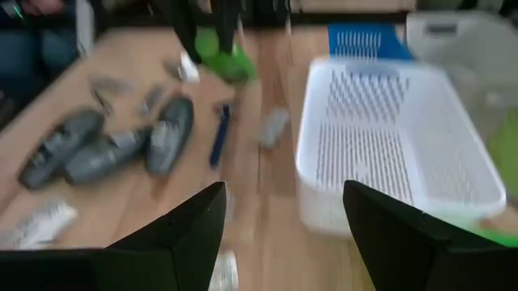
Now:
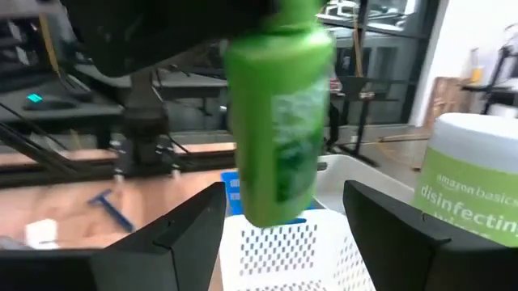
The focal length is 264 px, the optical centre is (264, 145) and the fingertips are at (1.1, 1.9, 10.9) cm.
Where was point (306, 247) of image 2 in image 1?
[391, 98]
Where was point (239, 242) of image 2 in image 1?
[329, 81]
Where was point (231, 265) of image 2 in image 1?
[319, 100]
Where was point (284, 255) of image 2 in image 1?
[368, 102]
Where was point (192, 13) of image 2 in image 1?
out of view
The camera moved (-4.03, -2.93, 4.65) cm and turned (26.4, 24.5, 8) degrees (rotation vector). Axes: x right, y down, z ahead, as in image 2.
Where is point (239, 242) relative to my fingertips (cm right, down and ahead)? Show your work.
Same point in image 1: (329, 81)
Lens distortion: small
Corrected for the turn = (329, 81) rotated by (-26.4, -24.5, -8) degrees = (212, 206)
Shift in y = 206 − 242 = -36 px
Pixels from centre = 206 − 145 = 61 px
Depth = (focal length × move down − pixels from centre × move ahead) / shift = (264 × (-2.93) − 61 × 4.65) / (-36) = (-773.52 − 283.65) / (-36) = -1057.17 / (-36) = 29.4 cm
Right of the camera ≈ -2.8 cm
Down from the camera ≈ 11.0 cm
From the fingertips = (right, down, depth) − fingertips = (-2.8, 11.0, 29.4) − (1.1, 1.9, 10.9) = (-3.9, 9.1, 18.5) cm
Between the fingers? no
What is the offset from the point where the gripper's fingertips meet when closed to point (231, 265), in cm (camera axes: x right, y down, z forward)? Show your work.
Same point in image 1: (319, 100)
Lens distortion: small
Corrected for the turn = (319, 100) rotated by (-26.4, -24.5, -8) degrees = (204, 227)
Shift in y = 227 − 265 = -38 px
Pixels from centre = 227 − 145 = 82 px
Depth = (focal length × move down − pixels from centre × move ahead) / shift = (264 × (-2.93) − 82 × 4.65) / (-38) = (-773.52 − 381.3) / (-38) = -1154.82 / (-38) = 30.4 cm
Right of the camera = (x − centre x) × depth / focal length = (231 − 264) × 30.4 / 264 = -3.8 cm
Down from the camera = (y − centre y) × depth / focal length = (265 − 145) × 30.4 / 264 = 13.8 cm
From the fingertips = (right, down, depth) − fingertips = (-3.8, 13.8, 30.4) − (1.1, 1.9, 10.9) = (-4.9, 11.9, 19.5) cm
Between the fingers? no
